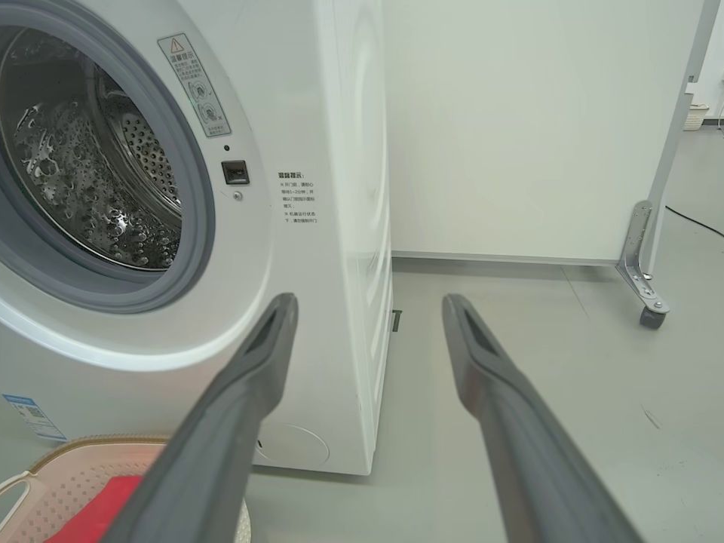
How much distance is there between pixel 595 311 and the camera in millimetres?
840

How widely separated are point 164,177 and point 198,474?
2.509ft

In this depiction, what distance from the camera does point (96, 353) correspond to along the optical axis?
1.497 ft

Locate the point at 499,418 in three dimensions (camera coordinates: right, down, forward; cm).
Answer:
(2.6, 2.7, 7.0)

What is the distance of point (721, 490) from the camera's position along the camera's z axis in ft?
1.607

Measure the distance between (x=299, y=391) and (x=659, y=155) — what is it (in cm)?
81.8

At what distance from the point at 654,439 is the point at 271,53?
723 mm

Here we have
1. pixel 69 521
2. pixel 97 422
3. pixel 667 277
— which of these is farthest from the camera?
pixel 667 277

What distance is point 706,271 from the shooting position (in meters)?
0.949

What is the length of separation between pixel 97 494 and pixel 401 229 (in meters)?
0.757

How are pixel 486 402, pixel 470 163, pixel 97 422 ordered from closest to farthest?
pixel 486 402
pixel 97 422
pixel 470 163

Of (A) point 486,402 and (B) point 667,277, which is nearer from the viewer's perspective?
(A) point 486,402

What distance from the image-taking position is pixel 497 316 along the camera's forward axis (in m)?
0.840

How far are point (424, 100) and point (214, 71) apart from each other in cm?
58.3

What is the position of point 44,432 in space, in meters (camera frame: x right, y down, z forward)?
(-0.505, 0.257, 0.567)

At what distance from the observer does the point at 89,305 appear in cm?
42.3

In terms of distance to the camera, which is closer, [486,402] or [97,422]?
[486,402]

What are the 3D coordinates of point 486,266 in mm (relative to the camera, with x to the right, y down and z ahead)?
(340, -14, 1026)

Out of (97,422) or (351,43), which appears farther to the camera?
(97,422)

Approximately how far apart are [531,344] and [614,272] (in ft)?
1.307

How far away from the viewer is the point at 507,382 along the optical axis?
76mm

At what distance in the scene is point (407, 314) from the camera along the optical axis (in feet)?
2.809

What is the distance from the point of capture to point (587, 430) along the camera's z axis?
589 mm
